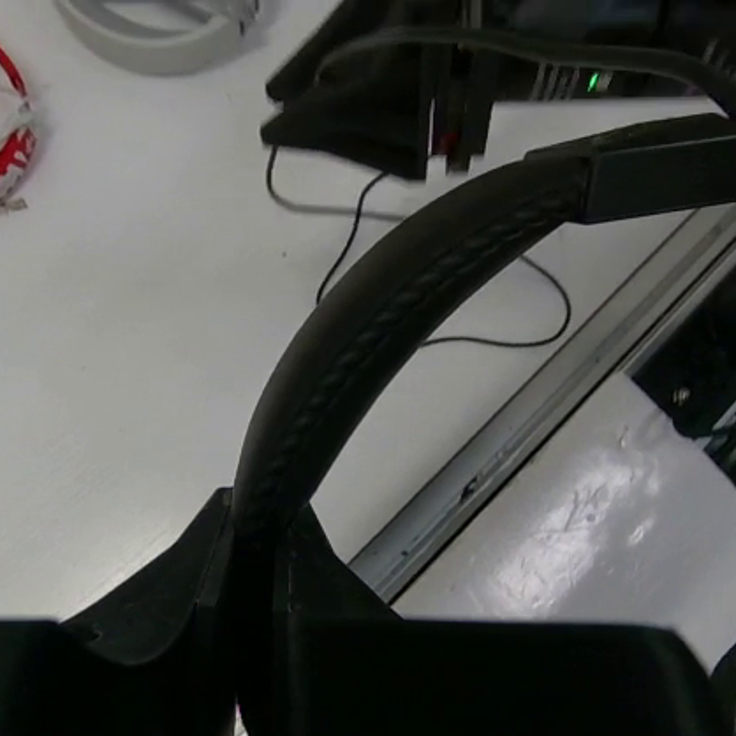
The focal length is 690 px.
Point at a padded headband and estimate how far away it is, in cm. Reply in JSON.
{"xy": [139, 48], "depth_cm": 54.5}
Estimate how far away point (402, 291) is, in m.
0.097
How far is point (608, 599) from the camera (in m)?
0.504
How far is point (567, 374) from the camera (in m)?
0.548
